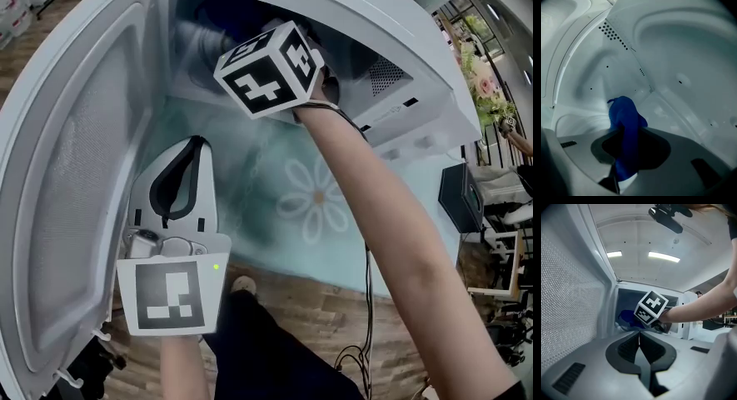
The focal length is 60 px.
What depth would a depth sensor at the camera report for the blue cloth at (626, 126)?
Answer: 0.093 meters.
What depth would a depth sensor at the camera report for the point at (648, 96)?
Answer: 0.248 meters.
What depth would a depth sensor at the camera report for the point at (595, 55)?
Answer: 0.063 meters.
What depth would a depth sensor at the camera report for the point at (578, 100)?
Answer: 0.089 meters.
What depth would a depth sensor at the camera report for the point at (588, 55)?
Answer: 0.055 meters.
